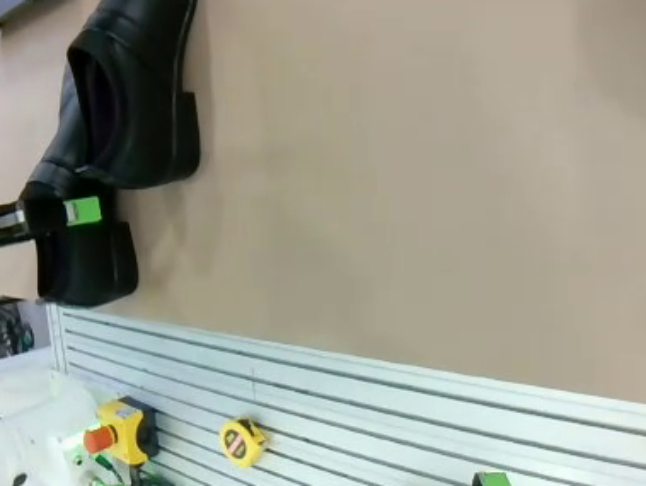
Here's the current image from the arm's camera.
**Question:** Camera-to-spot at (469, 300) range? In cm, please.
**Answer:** 39.1

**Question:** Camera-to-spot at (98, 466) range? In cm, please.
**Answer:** 90.4

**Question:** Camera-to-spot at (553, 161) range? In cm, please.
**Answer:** 34.4

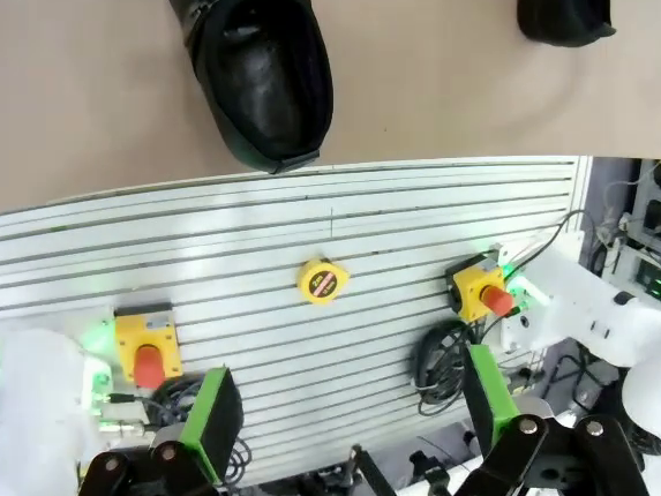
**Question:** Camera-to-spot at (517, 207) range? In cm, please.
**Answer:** 64.9

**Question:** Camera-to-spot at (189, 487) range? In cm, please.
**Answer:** 8.5

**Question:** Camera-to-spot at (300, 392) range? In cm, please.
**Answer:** 62.7

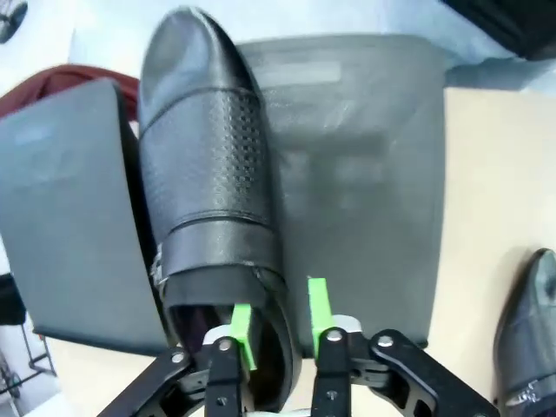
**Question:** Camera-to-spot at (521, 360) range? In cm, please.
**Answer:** 24.5

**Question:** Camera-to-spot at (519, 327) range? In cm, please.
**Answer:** 26.0

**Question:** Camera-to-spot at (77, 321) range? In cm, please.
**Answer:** 27.5

